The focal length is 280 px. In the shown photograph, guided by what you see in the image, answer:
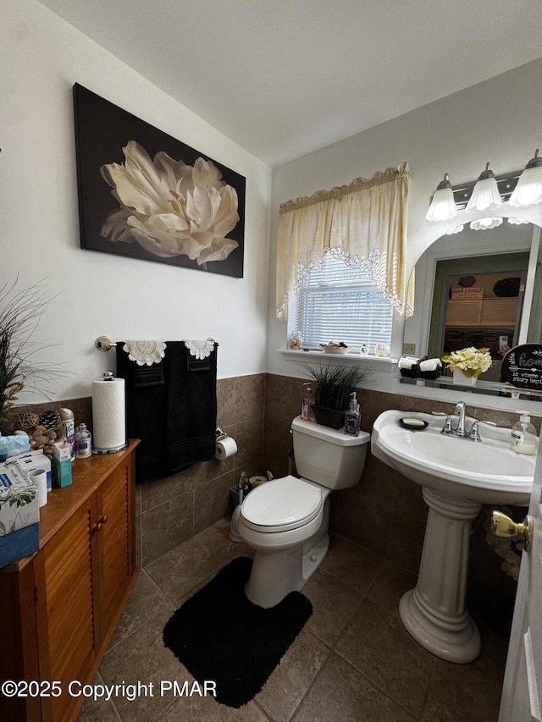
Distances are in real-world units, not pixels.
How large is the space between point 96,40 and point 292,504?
7.36ft

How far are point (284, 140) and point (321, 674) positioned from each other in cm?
270

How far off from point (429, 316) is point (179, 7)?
167 cm

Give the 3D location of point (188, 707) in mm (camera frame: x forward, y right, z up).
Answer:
(1020, -296, -1241)

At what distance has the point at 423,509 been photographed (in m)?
1.54

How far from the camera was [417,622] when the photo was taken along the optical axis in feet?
4.27

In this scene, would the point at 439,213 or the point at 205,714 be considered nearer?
the point at 205,714

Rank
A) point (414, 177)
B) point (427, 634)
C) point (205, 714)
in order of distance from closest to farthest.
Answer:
point (205, 714) → point (427, 634) → point (414, 177)

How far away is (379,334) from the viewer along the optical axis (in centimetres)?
177

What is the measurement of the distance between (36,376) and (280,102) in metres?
1.76

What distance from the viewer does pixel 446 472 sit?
983 millimetres

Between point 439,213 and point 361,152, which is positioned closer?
point 439,213

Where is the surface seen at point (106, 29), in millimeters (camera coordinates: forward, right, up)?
(1146, -664, 1337)

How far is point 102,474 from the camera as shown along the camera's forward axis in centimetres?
108

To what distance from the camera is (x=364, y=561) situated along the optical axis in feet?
5.56

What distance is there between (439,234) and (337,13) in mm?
978

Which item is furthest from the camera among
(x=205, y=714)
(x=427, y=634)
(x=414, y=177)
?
(x=414, y=177)

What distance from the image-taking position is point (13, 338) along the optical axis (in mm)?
1117

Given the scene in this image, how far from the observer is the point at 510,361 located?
129 centimetres

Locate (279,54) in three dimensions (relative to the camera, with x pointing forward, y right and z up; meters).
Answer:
(1.23, 0.04, 1.32)

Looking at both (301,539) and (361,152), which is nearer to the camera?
(301,539)

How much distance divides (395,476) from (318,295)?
4.14 ft

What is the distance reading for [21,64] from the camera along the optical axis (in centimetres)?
105
